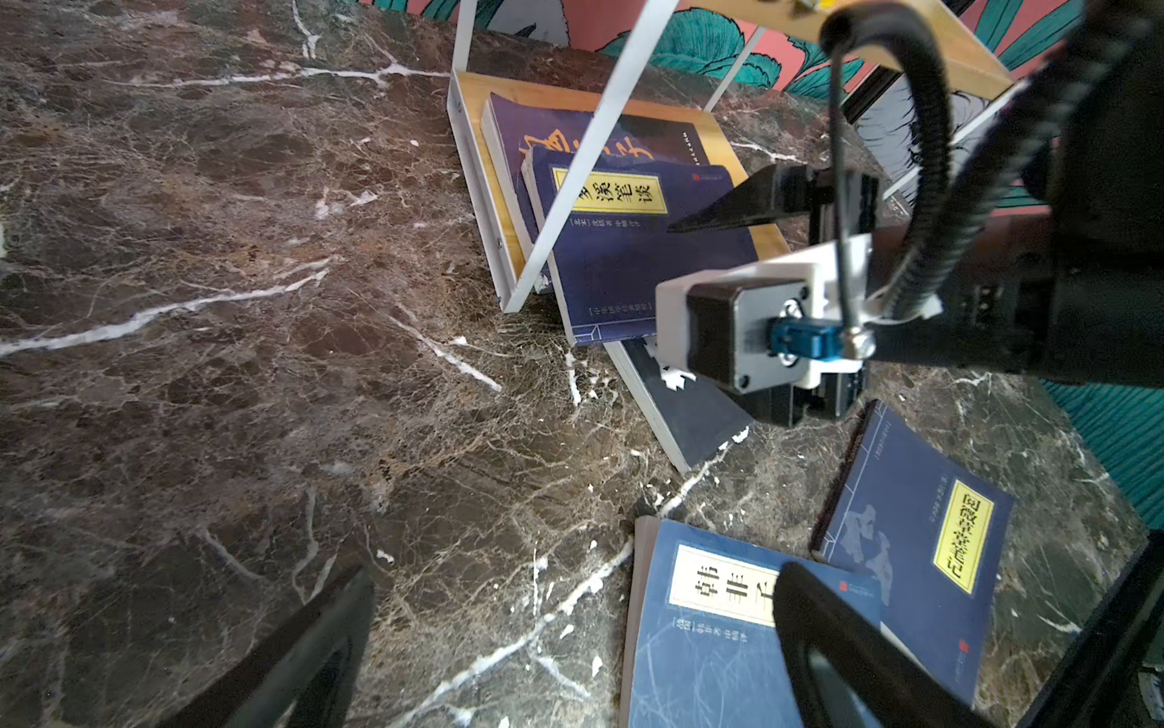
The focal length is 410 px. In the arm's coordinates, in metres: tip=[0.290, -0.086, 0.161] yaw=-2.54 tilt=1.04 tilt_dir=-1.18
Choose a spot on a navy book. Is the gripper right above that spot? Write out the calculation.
Navy book: pixel (547, 126)
Going straight down, the gripper lands at: (470, 602)
Error right in the image ~ 0.014 m
Error up in the image ~ 0.298 m
Image right, in the arm's axes = (cos(yaw), sin(yaw)) = (cos(-2.54), sin(-2.54)) = (-0.824, -0.566)
Image up, in the arm's axes = (-sin(yaw), cos(yaw)) = (0.566, -0.824)
Move = error right * image right + error up * image up = 0.014 * (-0.824, -0.566) + 0.298 * (0.566, -0.824) = (0.157, -0.253) m
Goal = tip + move = (0.290, -0.086) + (0.157, -0.253) = (0.447, -0.339) m
Distance to move = sqrt(0.157**2 + (-0.253)**2) = 0.298 m
Lined up (within 0.02 m)? 0.298 >= 0.02, so no
